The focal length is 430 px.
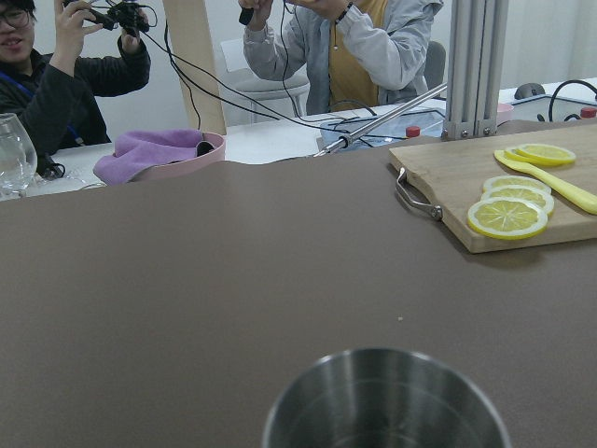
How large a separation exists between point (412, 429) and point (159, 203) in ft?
1.490

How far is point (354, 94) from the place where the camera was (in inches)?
50.44

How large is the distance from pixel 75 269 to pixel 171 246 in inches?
3.40

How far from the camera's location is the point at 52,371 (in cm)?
27.7

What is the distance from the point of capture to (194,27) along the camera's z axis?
3.457 ft

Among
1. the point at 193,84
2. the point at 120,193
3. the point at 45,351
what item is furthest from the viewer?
the point at 193,84

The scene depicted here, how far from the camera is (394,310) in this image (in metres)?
0.299

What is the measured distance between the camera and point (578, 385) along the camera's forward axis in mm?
229

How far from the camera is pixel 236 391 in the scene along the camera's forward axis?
0.249 metres

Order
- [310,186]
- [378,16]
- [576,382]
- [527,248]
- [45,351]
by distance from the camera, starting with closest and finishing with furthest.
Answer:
[576,382]
[45,351]
[527,248]
[310,186]
[378,16]

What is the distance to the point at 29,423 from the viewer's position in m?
0.242

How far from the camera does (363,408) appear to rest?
11.0 cm

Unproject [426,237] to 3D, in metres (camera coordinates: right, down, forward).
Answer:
(0.112, 0.010, 0.381)

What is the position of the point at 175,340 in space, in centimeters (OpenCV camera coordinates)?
(-8.3, 7.7, 29.3)

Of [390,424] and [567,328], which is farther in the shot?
[567,328]

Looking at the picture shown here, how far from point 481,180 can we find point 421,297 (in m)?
0.185

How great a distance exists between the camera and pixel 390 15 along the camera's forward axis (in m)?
1.133

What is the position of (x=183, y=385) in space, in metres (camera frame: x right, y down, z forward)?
(-0.068, 0.094, 0.256)

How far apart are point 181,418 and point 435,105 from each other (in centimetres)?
106.2

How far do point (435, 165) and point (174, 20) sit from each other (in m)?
0.828

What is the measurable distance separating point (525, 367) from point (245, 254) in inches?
9.12

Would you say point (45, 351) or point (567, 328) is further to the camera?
point (45, 351)

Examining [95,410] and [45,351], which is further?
[45,351]
